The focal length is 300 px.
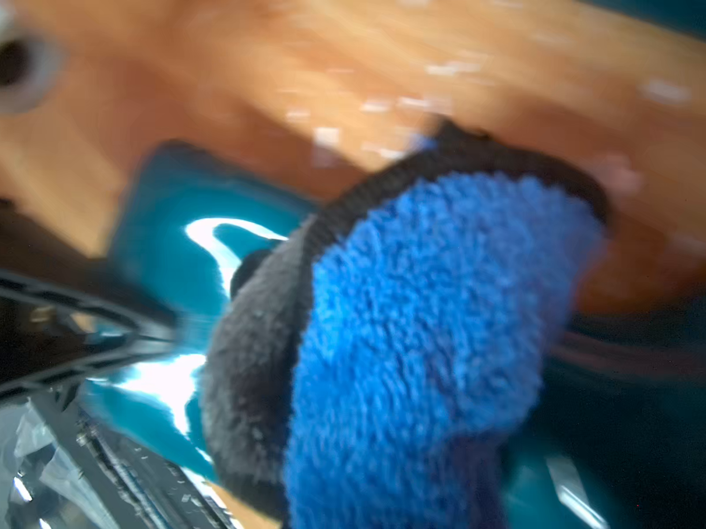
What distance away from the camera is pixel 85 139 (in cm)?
24.8

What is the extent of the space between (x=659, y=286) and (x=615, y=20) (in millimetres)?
96

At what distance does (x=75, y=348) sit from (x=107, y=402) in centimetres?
6.5

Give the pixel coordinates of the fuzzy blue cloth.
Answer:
(424, 320)

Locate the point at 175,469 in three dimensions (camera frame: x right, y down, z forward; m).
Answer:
(-0.138, 0.149, 0.236)

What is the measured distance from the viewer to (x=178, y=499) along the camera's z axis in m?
0.237

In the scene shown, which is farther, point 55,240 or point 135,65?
point 135,65

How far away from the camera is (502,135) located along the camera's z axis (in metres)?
0.126

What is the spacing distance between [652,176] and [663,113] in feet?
0.070

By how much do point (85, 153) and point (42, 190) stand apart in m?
0.074

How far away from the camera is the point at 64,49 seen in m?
0.249

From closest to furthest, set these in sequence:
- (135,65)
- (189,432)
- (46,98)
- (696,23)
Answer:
(696,23)
(189,432)
(135,65)
(46,98)

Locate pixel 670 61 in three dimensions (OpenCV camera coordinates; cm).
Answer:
(11.5, -6.8, 10.3)

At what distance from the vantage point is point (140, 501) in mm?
254

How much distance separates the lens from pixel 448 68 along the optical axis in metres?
0.133

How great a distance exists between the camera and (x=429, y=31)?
0.135 metres

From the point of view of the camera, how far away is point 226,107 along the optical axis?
187 millimetres

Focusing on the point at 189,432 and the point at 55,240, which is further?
the point at 189,432
